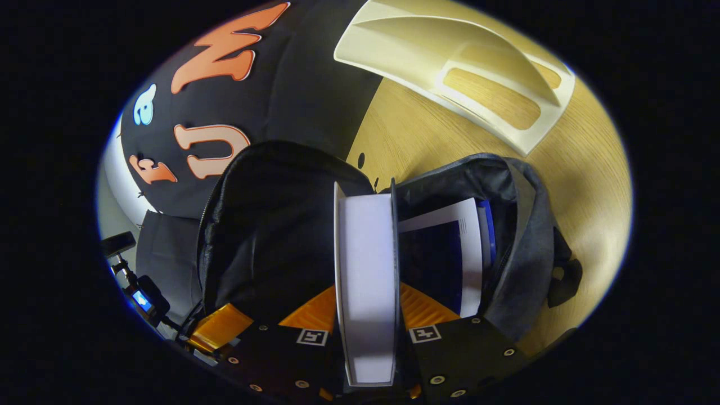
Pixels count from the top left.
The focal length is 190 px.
Operator: i need the depth for the white-edged book near (365, 253)
Robot: about 112 millimeters
Operator: i need the depth for the point at (446, 313)
Robot: about 81 millimeters
Operator: i need the depth for the point at (409, 297)
Robot: about 110 millimeters
Operator: i need the depth for the point at (329, 302)
Robot: about 108 millimeters
Operator: i need the depth for the point at (253, 288)
Robot: about 113 millimeters
Operator: i need the depth for the point at (269, 123)
Robot: about 445 millimeters
